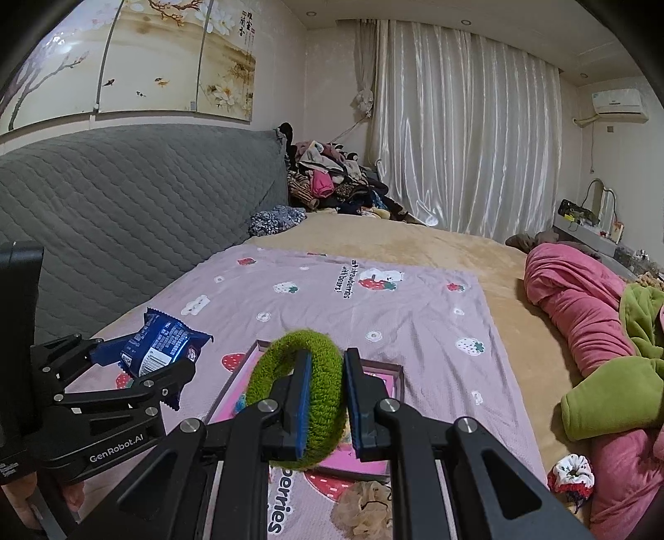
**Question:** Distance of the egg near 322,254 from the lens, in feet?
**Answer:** no egg in view

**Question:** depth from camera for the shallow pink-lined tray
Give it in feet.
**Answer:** 1.5 ft

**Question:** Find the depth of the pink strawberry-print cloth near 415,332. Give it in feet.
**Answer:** 1.9 ft

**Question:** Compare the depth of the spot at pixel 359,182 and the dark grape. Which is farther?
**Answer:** not in this picture

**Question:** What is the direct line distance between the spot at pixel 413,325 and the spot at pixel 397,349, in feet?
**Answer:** 0.3 ft

